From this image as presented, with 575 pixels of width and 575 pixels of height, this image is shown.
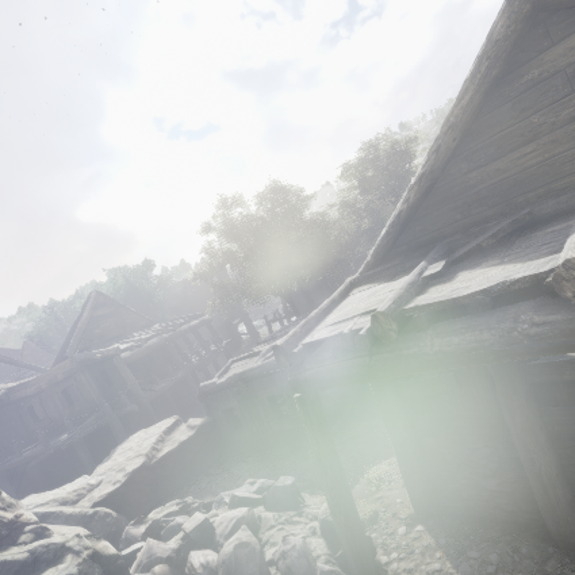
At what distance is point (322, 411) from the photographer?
7187 mm

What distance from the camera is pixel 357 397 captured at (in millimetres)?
15674

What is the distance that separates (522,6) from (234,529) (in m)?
9.56

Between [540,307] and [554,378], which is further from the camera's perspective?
[554,378]

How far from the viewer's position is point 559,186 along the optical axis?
18.7 ft

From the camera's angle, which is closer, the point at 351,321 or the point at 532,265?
the point at 532,265

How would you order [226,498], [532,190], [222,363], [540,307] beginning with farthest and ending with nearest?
[222,363] > [226,498] > [532,190] > [540,307]

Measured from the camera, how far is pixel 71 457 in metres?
21.8

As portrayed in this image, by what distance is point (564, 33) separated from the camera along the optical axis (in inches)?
200

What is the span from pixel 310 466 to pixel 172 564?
17.5 feet

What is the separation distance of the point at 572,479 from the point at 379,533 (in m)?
3.79

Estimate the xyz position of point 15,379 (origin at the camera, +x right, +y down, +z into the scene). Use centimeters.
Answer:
(-2862, 986, 4623)

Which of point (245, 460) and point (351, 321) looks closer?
point (351, 321)

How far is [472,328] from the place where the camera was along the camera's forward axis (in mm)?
4680

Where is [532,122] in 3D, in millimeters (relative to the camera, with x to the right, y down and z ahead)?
(3194, -2131, 5622)

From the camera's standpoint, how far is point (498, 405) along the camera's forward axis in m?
6.89

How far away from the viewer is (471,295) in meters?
4.75

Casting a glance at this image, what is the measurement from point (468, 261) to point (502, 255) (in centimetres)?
58

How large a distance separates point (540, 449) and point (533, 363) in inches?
52.5

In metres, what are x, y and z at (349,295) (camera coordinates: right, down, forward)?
(1.19, 0.18, 8.22)

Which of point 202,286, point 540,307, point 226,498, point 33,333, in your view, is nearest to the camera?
point 540,307

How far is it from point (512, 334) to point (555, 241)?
1.41 m

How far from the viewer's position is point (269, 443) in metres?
15.3
